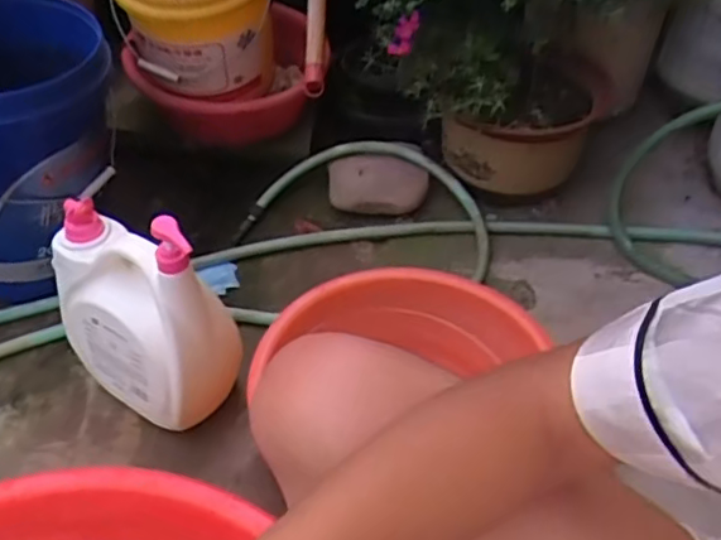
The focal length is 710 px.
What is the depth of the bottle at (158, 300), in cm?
88.1
